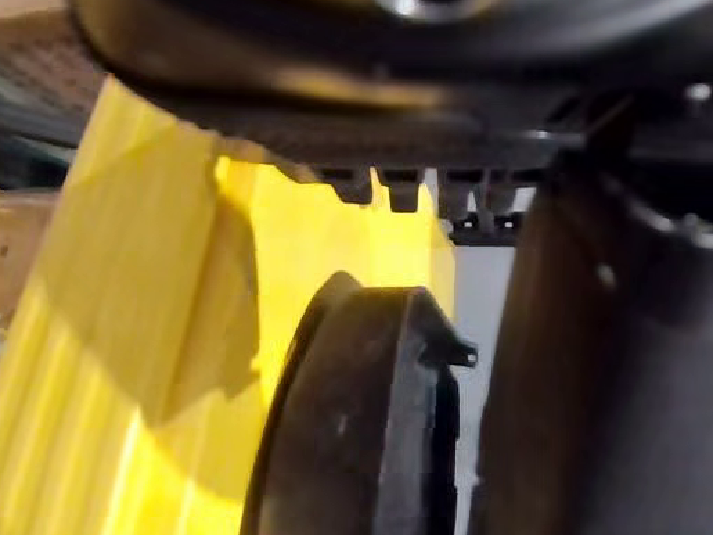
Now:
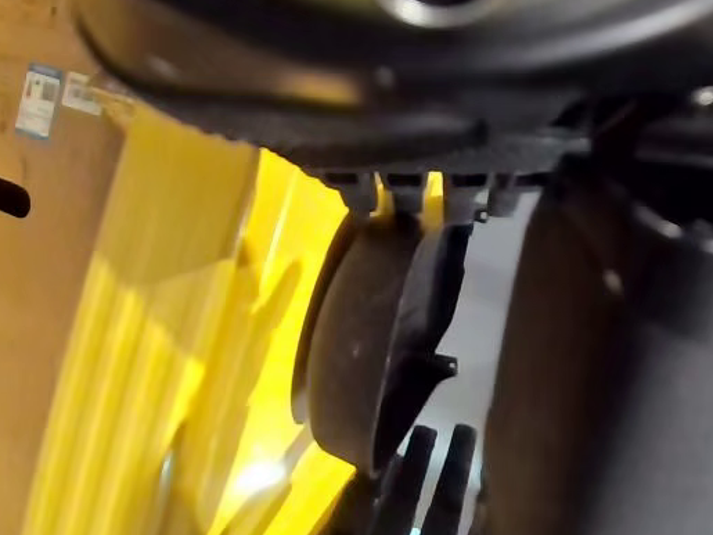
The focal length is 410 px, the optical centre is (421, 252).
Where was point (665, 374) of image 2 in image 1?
on the gripper
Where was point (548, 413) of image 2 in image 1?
on the gripper
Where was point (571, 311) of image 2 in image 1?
on the gripper
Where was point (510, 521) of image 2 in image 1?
on the gripper
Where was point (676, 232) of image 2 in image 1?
on the gripper
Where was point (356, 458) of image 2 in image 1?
out of view
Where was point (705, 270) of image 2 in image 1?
on the gripper
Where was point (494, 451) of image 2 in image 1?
on the gripper
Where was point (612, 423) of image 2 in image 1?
on the gripper
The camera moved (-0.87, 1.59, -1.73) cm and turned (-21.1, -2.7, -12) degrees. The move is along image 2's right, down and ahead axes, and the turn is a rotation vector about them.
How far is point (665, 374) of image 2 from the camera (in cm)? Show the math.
Same point in image 1: it moves with the camera, so can't triangulate
Depth ≈ 4.1 cm
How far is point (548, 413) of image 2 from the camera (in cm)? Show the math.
Same point in image 1: it moves with the camera, so can't triangulate
Depth ≈ 5.2 cm
